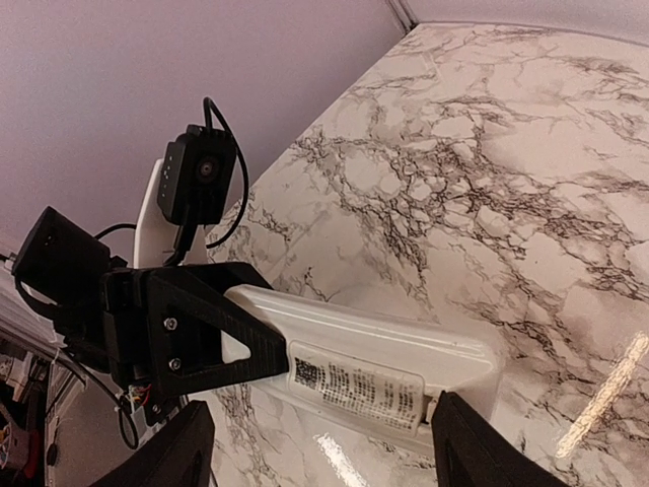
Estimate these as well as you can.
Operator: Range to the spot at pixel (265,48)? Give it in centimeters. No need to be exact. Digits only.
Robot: 55
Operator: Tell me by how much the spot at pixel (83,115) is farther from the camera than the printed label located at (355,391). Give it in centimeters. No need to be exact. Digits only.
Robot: 34
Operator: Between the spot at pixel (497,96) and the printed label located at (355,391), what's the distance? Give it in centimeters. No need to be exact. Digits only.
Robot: 39
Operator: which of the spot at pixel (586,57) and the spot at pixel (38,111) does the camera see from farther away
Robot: spot at pixel (38,111)
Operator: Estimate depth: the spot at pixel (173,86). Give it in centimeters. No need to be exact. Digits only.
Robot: 51
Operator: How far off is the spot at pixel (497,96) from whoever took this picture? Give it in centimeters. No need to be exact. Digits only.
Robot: 36
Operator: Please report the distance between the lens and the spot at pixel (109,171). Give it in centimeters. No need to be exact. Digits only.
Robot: 51
